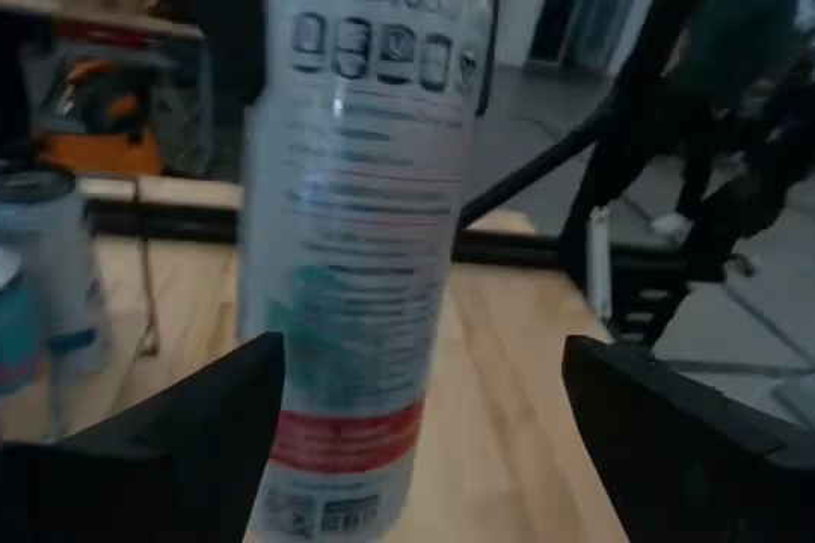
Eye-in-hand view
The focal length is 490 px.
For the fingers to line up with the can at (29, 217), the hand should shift 22.9 cm to the left.
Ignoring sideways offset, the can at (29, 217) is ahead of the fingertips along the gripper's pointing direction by 18.7 cm.
